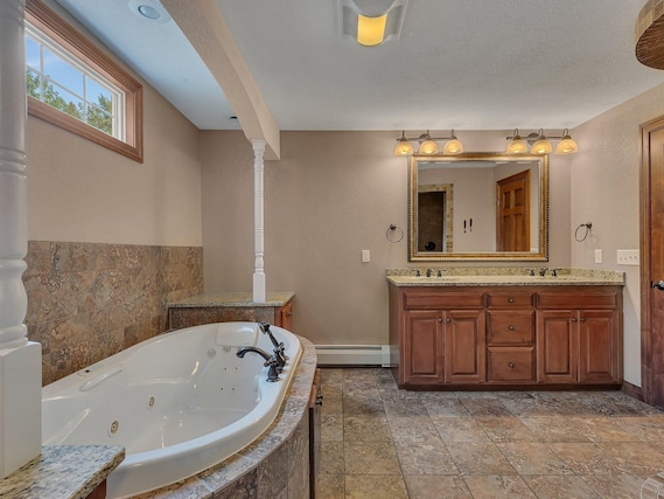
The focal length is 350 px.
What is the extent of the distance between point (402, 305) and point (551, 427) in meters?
1.25

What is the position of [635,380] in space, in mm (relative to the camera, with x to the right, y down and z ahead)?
(2353, 1013, 2643)

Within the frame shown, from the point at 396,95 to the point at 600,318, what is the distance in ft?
7.93

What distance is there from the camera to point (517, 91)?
101 inches

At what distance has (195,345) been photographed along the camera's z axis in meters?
2.30

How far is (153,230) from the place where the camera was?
2.54 metres

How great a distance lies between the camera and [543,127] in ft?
10.9

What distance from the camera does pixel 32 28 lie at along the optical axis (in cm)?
162

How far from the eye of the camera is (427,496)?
5.36ft

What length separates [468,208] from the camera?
132 inches

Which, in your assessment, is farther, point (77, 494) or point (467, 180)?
point (467, 180)

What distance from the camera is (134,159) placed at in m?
2.31

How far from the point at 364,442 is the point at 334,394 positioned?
2.30 ft

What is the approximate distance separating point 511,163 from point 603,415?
2.23 meters

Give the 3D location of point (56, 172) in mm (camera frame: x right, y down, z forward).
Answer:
(-1332, -373, 1695)

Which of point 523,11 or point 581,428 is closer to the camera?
point 523,11

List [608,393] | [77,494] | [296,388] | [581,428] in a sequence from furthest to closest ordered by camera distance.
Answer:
[608,393] → [581,428] → [296,388] → [77,494]

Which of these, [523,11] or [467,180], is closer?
[523,11]

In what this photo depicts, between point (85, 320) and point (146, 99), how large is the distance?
5.12 ft

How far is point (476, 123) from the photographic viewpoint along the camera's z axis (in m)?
3.19

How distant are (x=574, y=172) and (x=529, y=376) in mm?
1980

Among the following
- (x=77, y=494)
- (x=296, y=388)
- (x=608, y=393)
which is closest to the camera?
(x=77, y=494)

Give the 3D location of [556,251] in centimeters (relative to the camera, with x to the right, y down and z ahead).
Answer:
(219, 2, 334)
